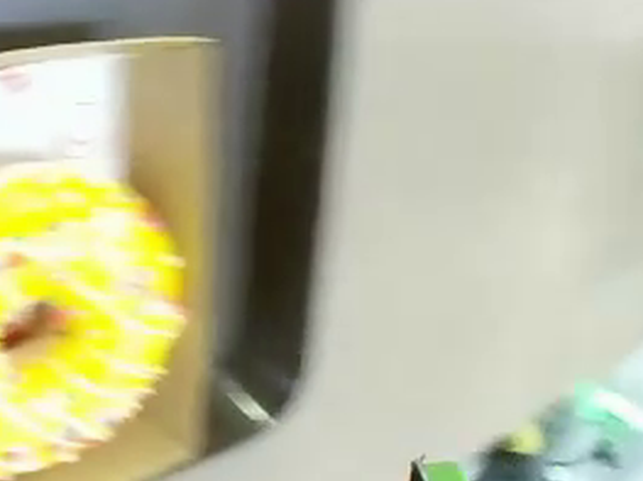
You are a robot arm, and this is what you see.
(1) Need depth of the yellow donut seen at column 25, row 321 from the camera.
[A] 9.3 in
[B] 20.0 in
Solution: A
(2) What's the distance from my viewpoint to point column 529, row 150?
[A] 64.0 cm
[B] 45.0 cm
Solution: B
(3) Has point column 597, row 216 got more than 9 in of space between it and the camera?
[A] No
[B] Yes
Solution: B
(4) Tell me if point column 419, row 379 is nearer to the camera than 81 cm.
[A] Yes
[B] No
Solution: A
